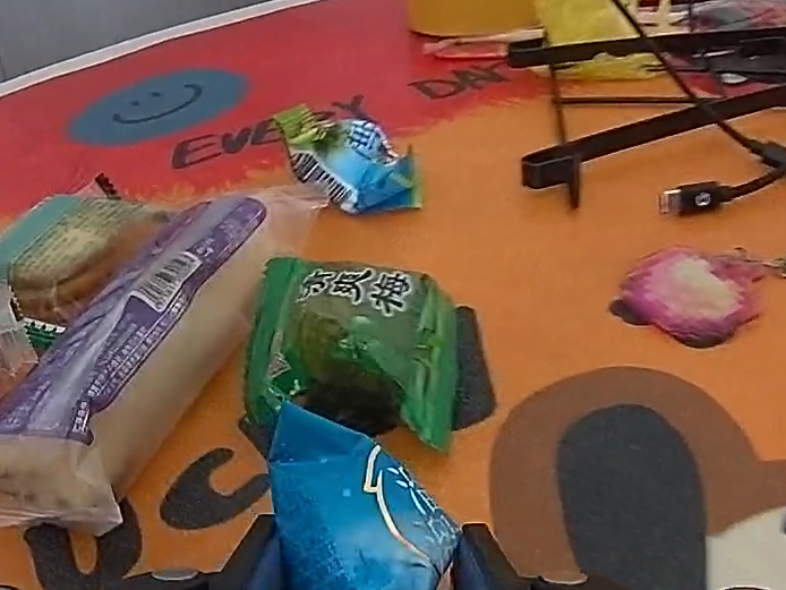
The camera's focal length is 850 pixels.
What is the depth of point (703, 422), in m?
0.203
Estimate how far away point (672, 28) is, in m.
0.391
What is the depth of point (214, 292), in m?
0.227
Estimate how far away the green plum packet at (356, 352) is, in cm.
21.7
